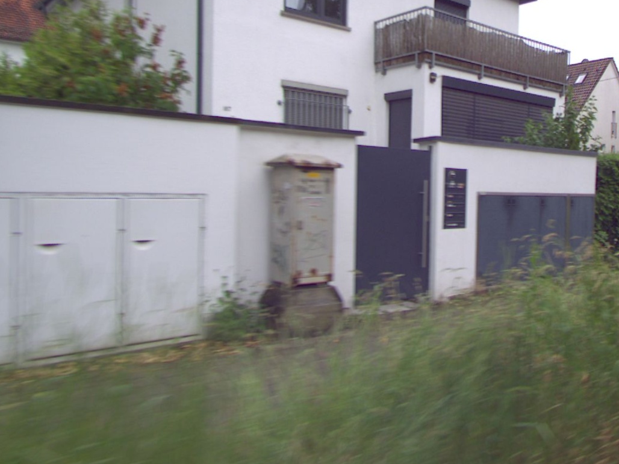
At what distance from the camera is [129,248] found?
517cm

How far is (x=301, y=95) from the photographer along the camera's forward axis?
1304cm

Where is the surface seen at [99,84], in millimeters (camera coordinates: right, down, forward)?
(-2095, -1448, 6404)

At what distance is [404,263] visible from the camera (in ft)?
22.5

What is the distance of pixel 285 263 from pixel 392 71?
360 inches

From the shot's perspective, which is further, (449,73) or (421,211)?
(449,73)

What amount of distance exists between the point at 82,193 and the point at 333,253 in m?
2.49

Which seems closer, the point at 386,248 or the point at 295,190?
the point at 295,190

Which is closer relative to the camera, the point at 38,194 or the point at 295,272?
the point at 38,194

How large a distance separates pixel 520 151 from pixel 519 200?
641 mm

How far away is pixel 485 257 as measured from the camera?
7547 mm

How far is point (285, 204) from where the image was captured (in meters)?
5.64

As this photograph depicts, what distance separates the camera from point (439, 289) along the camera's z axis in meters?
7.16

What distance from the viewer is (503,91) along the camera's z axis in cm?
1398

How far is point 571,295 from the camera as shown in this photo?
7.43m

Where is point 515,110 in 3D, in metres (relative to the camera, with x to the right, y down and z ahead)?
(5.22, -2.97, 14.50)

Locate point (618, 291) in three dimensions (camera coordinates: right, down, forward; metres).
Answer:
(4.20, 0.80, 7.67)

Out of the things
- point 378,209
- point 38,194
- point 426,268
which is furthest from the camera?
point 426,268

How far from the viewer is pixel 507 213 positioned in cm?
772

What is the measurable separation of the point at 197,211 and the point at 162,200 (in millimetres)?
309

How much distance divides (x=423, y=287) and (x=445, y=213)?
891 mm

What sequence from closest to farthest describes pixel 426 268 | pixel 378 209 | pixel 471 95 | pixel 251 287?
1. pixel 251 287
2. pixel 378 209
3. pixel 426 268
4. pixel 471 95

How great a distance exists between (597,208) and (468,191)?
10.3 feet
